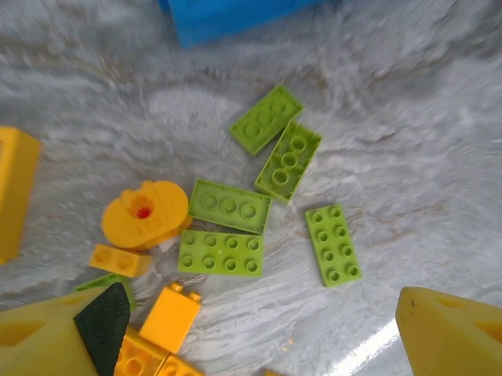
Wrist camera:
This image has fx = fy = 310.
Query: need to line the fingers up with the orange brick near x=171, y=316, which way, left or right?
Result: left
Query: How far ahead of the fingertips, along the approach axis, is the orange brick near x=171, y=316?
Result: 9.4 centimetres
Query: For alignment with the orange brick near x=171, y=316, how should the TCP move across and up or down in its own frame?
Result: left by 6.4 centimetres, down by 11.1 centimetres
